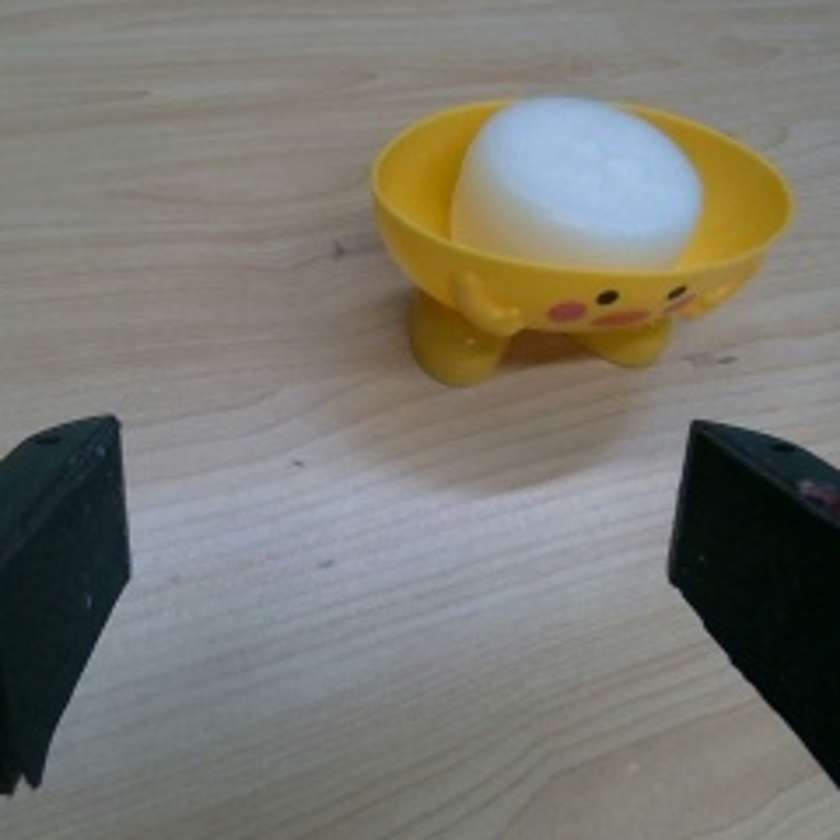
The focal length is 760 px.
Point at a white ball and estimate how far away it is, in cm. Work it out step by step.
Pixel: (579, 183)
Edges: (463, 170), (700, 196)
Apparent size = sqrt((700 - 463)^2 + (196 - 170)^2) = 238 px
Physical size ≈ 6.3 cm
Distance from the camera = focal length * physical size / apparent size = 760 * 6.3 / 238 = 20.1 cm
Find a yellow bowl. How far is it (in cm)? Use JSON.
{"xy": [491, 295], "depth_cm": 19.7}
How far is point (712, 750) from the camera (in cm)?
18.2
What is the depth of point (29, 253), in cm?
24.2
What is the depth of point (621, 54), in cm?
36.9
